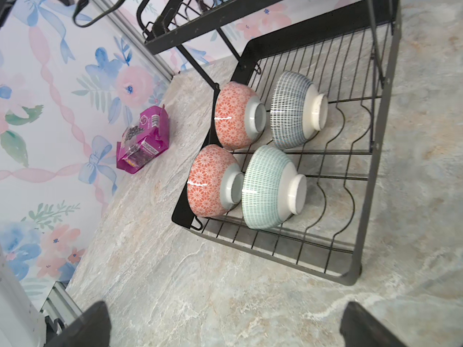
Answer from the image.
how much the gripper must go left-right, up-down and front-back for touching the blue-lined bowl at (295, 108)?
right: 9.1cm, up: 1.3cm and forward: 28.9cm

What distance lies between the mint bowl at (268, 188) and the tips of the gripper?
21.9cm

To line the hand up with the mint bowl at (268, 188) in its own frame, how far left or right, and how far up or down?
right: 4.8cm and down: 6.2cm

